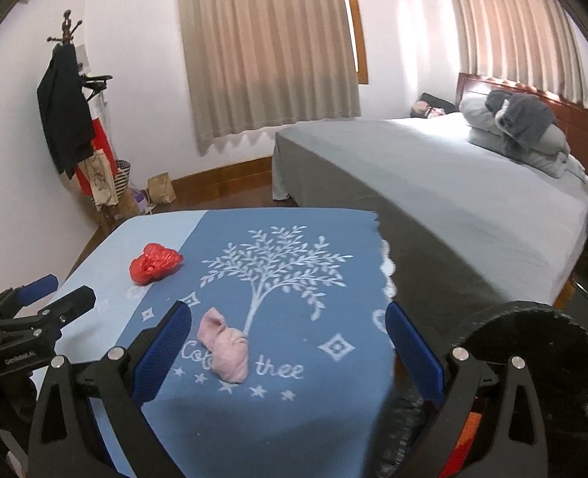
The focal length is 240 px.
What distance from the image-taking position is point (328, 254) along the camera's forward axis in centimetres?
33.2

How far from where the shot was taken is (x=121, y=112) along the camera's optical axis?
1413 mm

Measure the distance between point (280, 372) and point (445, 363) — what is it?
0.17 meters

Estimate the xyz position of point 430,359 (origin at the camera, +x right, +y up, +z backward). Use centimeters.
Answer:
(4.8, -4.2, -6.6)

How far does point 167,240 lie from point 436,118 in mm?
2396

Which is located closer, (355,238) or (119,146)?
(355,238)

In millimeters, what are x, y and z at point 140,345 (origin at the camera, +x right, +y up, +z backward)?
(-57, -40, -70)

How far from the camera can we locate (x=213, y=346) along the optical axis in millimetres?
197

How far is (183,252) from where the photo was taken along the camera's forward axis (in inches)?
14.58

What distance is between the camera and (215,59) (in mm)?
1430

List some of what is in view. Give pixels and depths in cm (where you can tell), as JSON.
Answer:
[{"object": "blue tree-print tablecloth", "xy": [288, 420], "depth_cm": 15.7}, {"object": "black-lined trash bin", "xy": [531, 357]}]

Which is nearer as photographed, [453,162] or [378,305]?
[378,305]

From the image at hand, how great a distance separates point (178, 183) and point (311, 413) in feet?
7.13

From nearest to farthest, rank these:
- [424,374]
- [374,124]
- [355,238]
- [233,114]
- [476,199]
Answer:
[424,374] → [355,238] → [476,199] → [374,124] → [233,114]

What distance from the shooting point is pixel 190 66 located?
1.40 meters

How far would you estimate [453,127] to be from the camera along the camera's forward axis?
1.45 m

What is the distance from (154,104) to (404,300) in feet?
7.01

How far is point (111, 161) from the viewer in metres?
1.11
